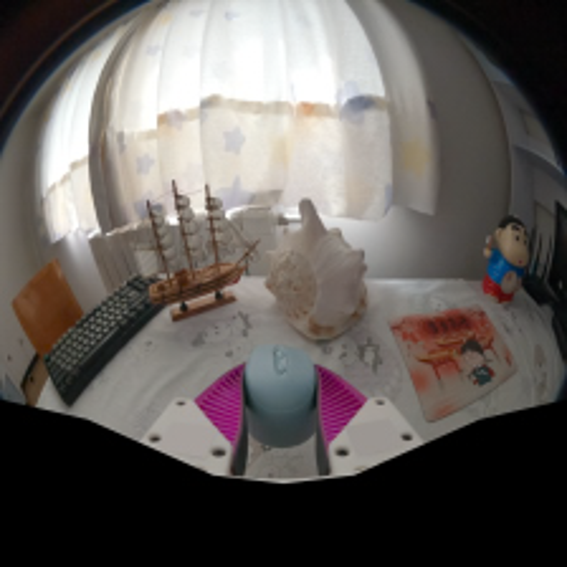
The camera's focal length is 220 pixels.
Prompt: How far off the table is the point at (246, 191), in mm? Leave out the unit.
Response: 157

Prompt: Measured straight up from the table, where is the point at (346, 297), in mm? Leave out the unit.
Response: 64

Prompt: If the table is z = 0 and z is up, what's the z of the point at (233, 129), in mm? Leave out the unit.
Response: 345

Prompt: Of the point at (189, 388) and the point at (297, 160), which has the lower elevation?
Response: point at (189, 388)

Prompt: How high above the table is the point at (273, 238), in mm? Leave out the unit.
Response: 33

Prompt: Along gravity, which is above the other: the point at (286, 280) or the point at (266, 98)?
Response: point at (266, 98)

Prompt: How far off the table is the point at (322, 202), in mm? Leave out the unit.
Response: 134

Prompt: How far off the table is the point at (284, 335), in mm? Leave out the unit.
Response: 0

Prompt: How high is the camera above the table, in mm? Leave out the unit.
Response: 249

